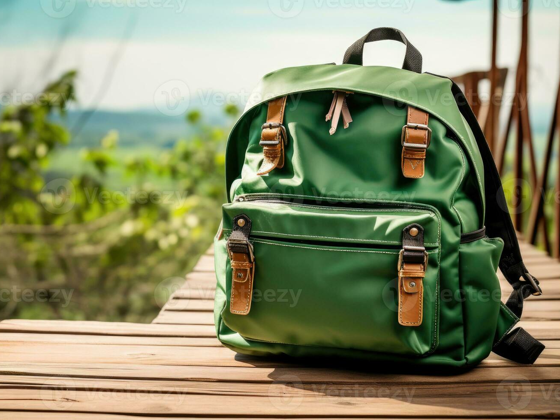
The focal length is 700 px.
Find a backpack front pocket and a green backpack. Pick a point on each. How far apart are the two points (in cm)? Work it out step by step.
Backpack front pocket: pixel (338, 275), depth ≈ 82.3 cm
Green backpack: pixel (367, 222), depth ≈ 82.2 cm
Difference across the image ≈ 7.1 cm
Depth difference = 82.3 − 82.2 = 0.1 cm
Distance = √(difference across the image² + depth difference²) = √(7.1² + 0.1²) = 7.1 cm
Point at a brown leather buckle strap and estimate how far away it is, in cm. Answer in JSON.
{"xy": [411, 276], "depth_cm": 80.1}
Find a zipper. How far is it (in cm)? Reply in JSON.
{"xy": [332, 201], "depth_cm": 86.4}
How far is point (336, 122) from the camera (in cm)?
86.9
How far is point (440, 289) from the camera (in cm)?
84.3
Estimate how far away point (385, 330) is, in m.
0.814
